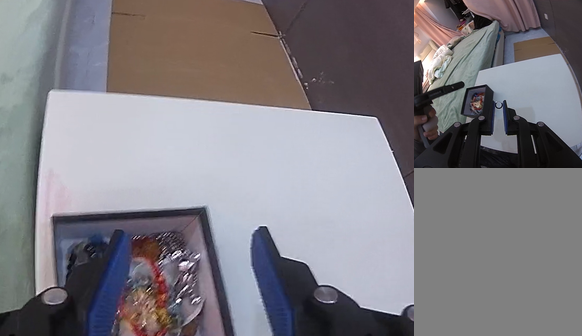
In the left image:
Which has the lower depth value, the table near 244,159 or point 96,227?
Point 96,227
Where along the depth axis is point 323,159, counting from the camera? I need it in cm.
36.5 centimetres
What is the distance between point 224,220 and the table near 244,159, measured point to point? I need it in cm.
7.1 centimetres
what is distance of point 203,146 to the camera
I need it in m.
0.317 metres
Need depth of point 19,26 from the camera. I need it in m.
0.317 metres
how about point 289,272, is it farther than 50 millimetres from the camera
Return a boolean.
True
